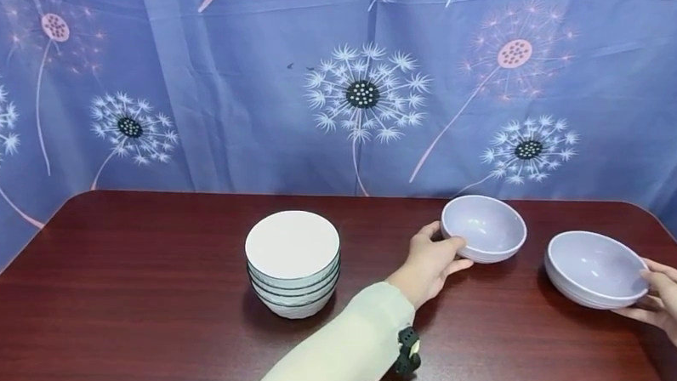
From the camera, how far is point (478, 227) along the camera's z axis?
0.599m

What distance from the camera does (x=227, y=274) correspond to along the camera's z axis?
60.0 cm

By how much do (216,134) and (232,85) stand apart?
10.2cm

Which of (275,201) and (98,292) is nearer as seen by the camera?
(98,292)

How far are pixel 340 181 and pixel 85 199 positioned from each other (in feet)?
1.516

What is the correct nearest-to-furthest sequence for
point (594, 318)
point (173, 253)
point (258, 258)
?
point (258, 258) < point (594, 318) < point (173, 253)

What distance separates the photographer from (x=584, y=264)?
0.561 metres

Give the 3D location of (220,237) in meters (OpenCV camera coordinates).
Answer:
(-0.192, 0.085, 0.664)

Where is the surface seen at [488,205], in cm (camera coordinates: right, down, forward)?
(21.7, 2.4, 59.8)

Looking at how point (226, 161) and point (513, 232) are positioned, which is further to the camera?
point (226, 161)

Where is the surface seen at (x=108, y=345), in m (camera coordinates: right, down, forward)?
(-0.275, 0.205, 0.498)

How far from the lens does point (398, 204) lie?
73.3cm

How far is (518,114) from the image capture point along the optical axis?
577 mm

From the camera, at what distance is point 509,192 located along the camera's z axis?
697 millimetres

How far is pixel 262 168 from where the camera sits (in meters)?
0.682

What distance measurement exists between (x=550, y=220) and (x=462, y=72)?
0.347 meters

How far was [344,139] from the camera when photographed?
0.630 metres

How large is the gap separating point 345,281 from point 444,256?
6.07 inches

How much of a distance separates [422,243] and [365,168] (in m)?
0.192

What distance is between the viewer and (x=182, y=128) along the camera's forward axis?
620 millimetres

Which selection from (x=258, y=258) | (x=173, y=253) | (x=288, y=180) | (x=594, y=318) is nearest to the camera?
(x=258, y=258)

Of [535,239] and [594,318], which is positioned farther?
[535,239]

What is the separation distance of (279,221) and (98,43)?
37.2 cm
